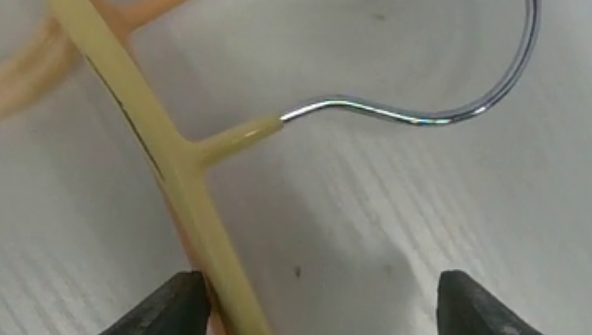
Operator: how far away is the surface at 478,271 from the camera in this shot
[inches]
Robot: about 6.6 inches
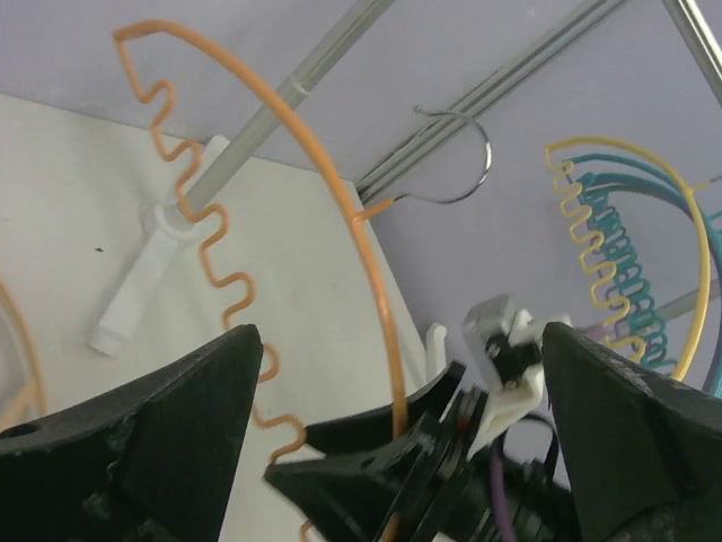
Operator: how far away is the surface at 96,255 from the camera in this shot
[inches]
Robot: about 20.4 inches
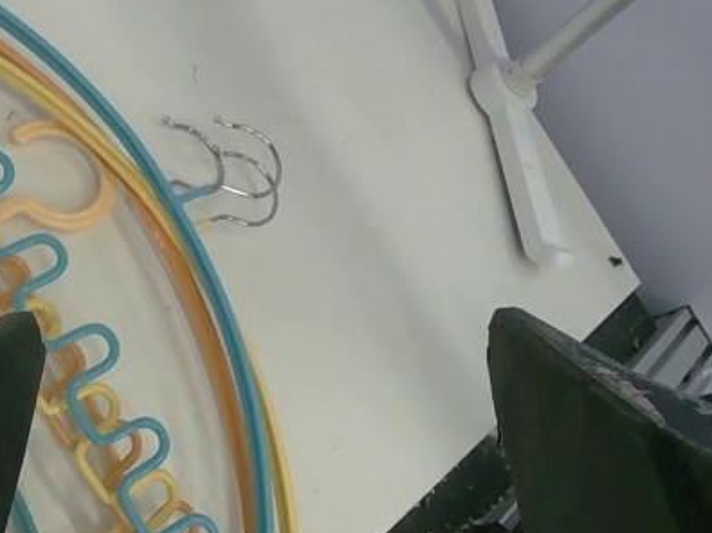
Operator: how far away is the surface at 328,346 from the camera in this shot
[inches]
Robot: about 19.2 inches
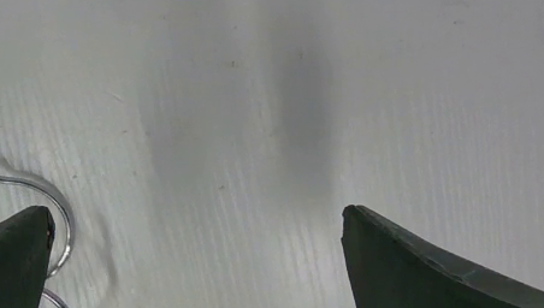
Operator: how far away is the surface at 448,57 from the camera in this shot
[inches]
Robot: about 8.5 inches
